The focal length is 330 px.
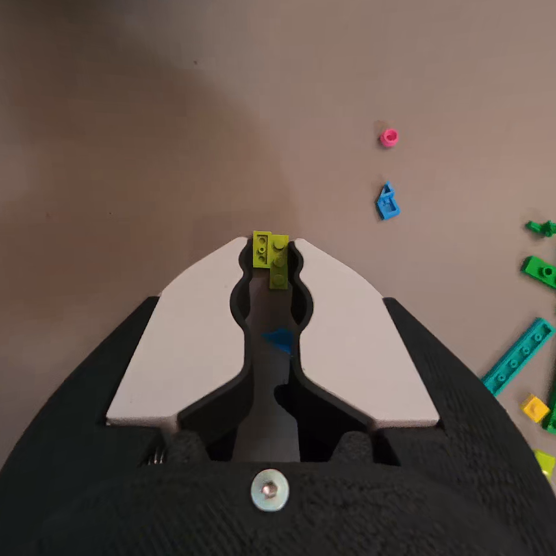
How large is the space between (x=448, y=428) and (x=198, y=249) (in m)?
0.116

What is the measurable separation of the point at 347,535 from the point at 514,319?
5.63 inches

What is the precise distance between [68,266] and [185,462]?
0.408 ft

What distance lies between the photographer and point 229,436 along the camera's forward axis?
0.147 metres

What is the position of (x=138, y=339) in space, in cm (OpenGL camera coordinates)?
(-3.5, -1.5, -8.1)

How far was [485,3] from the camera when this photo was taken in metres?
0.151

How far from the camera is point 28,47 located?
0.146m

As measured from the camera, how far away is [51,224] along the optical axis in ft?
0.479

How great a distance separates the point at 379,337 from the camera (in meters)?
0.083

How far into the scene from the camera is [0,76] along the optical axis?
145 millimetres

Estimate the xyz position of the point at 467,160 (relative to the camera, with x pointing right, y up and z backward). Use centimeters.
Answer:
(8.7, 5.5, -15.1)

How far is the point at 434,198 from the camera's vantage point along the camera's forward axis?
0.493 feet

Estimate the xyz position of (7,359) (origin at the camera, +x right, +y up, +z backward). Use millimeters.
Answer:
(-120, -35, -145)

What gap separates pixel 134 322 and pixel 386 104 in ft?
0.470

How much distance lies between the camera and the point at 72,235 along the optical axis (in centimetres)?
14.6

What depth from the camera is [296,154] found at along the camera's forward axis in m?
0.149
